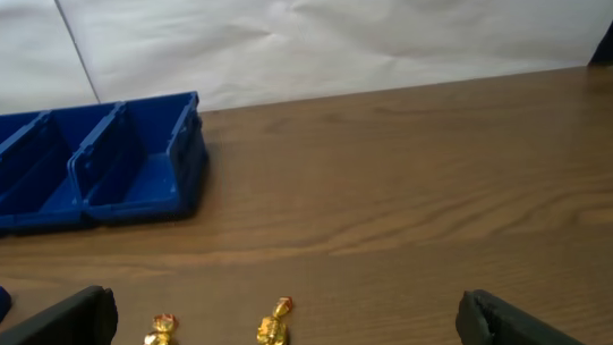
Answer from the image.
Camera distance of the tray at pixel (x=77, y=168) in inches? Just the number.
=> 13.5
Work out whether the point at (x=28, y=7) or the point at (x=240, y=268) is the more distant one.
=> point at (x=28, y=7)
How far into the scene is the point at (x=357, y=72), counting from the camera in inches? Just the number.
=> 22.5
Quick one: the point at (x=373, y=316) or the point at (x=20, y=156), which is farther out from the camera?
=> point at (x=20, y=156)
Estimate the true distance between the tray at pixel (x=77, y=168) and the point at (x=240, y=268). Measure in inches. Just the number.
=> 7.3
